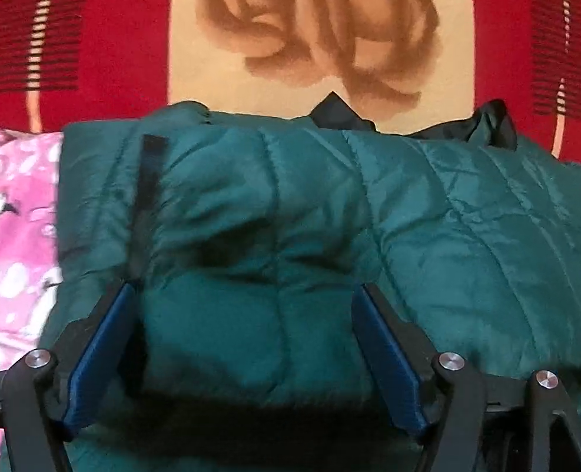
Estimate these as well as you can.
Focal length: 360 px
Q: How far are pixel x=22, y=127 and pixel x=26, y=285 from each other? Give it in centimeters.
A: ~19.5 cm.
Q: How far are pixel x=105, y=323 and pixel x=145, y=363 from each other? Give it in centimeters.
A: ~2.7 cm.
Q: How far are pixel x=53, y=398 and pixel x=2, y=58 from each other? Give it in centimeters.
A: ~34.4 cm.
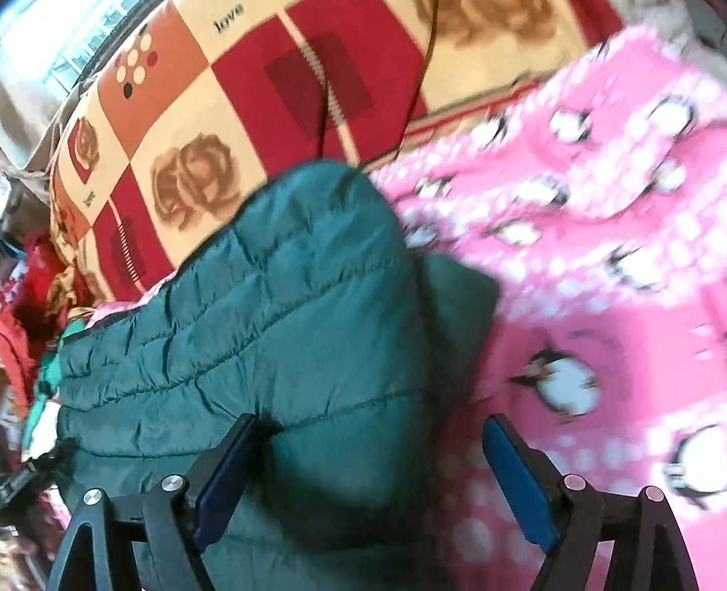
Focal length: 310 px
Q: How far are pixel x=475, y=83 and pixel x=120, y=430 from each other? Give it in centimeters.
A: ~46.4 cm.
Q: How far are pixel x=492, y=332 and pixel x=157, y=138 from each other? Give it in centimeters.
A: ~57.5 cm.
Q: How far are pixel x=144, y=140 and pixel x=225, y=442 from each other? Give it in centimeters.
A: ~58.5 cm.
